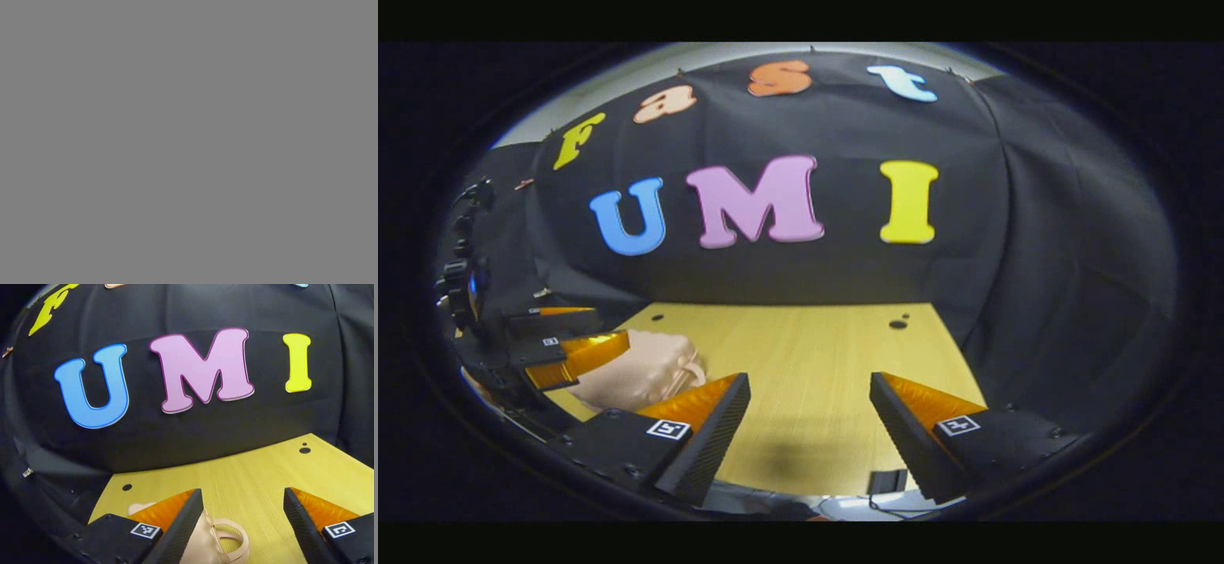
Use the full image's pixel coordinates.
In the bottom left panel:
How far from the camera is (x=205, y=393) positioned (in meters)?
0.612

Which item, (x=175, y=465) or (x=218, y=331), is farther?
(x=175, y=465)

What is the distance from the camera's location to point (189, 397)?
61.9 cm

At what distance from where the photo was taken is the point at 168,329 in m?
0.527

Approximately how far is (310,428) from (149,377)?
2.545 ft

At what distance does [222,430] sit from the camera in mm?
683

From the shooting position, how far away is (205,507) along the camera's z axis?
0.517m

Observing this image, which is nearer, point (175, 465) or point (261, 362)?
point (261, 362)

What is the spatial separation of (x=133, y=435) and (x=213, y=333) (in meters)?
0.533

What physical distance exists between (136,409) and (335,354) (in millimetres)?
940

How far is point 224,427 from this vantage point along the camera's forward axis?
675 mm

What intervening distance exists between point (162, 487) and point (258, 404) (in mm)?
558

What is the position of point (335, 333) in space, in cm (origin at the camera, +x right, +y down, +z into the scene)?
(67.1, -51.6, 48.1)

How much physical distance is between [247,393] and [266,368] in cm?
14.0

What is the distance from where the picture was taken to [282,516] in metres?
0.375

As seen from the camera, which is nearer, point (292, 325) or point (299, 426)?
point (292, 325)

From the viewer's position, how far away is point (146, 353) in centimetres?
56.0

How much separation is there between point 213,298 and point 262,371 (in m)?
0.386

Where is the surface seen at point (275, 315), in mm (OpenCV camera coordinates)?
(304, -490, 484)

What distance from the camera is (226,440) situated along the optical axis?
70.2 cm

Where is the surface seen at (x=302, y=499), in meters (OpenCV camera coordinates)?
(0.076, 0.066, 0.093)
